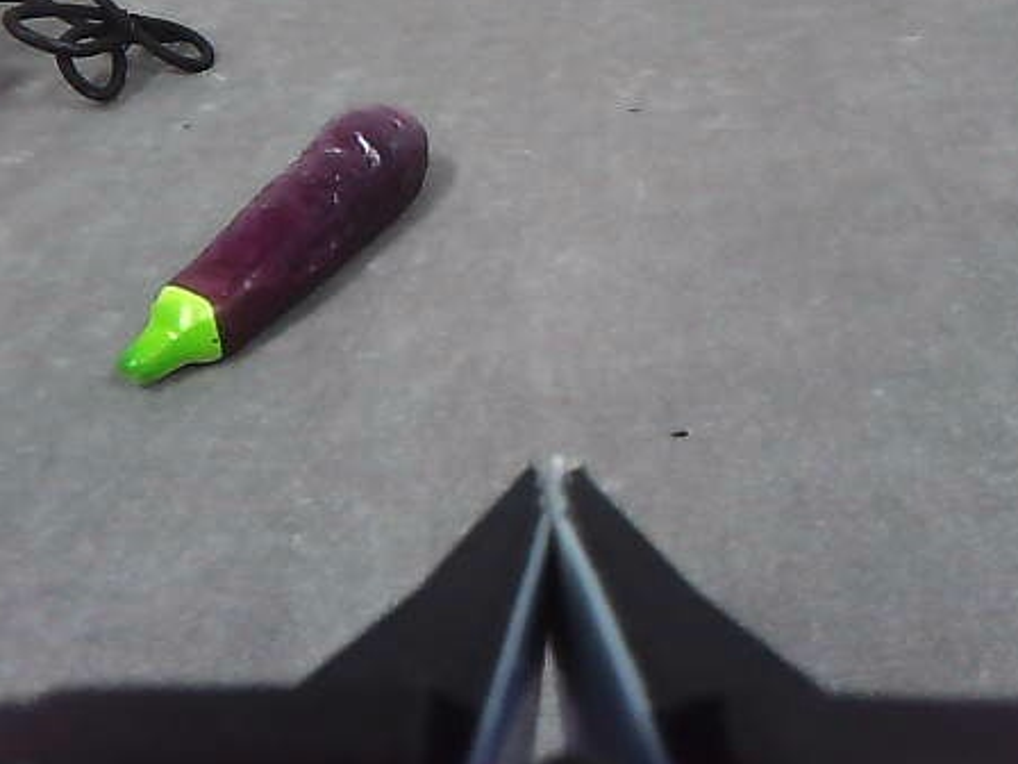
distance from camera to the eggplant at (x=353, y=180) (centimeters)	39
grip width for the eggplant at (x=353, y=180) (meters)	0.04
